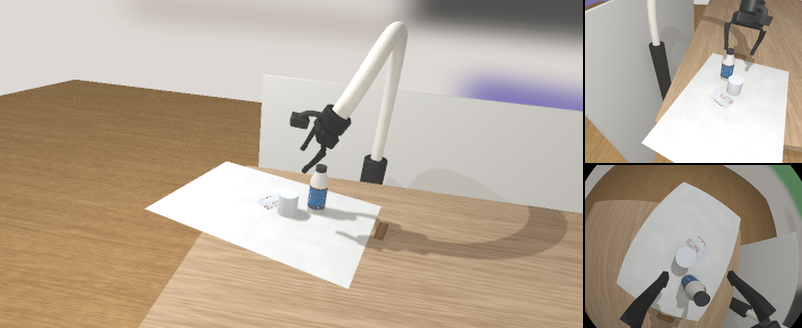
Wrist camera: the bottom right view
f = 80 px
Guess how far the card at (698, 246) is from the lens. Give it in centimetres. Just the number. 27.8
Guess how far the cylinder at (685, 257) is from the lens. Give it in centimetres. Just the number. 20.3
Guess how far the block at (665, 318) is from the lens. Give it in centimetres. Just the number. 19.4
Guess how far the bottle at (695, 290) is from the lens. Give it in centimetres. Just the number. 14.0
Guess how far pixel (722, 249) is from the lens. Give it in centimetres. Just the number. 30.3
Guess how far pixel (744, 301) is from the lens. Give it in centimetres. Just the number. 40.3
